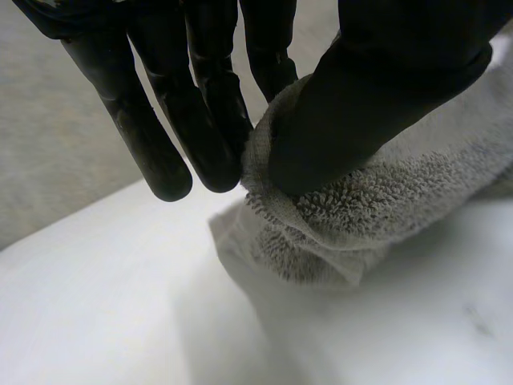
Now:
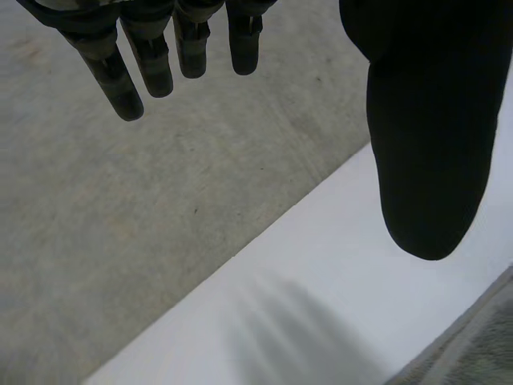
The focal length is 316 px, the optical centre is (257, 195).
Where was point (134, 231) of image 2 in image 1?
[74, 143]
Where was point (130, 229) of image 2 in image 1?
[71, 142]
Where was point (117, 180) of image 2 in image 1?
[67, 104]
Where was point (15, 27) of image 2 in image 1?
out of view
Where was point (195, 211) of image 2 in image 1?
[123, 140]
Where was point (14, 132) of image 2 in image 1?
out of view
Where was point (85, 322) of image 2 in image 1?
[28, 198]
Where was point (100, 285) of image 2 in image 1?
[44, 175]
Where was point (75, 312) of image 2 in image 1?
[22, 190]
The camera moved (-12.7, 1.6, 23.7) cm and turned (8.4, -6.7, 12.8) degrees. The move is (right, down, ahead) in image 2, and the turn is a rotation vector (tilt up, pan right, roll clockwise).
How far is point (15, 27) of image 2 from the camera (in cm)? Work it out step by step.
Same point in image 1: out of view, so can't triangulate
Depth by eye ≈ 40.4 cm
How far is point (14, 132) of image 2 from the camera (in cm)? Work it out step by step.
Same point in image 1: out of view, so can't triangulate
Depth by eye ≈ 41.5 cm
